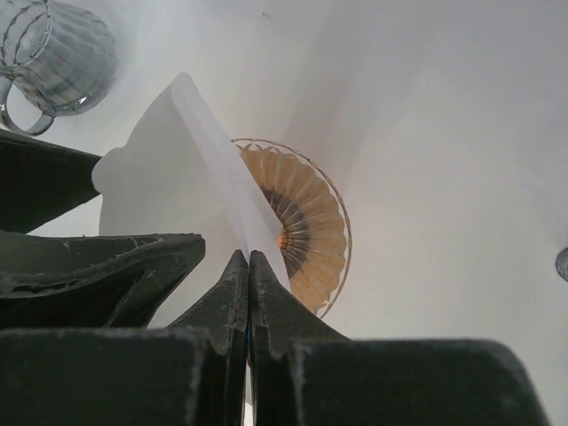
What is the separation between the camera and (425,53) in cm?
36.4

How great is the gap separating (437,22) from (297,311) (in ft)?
1.207

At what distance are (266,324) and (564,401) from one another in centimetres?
38.4

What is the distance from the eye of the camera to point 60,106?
14.07 inches

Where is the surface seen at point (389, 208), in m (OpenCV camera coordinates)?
(0.095, -0.004, 0.360)

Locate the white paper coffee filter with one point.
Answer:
[162,173]

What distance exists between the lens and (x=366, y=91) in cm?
36.6

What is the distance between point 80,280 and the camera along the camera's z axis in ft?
0.277

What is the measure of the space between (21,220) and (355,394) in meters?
0.154

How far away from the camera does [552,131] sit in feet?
1.158

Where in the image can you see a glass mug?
(47,49)

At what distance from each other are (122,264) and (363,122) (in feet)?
1.006

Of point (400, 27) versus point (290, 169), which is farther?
point (400, 27)

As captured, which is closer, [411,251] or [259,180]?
[259,180]

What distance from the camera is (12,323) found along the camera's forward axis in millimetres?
77

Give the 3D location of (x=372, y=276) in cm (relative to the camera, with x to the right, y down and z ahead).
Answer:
(8.0, 5.8, 35.8)

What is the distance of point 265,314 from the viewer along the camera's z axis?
84mm

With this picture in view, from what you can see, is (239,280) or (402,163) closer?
(239,280)

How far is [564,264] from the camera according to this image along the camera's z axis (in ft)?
1.122
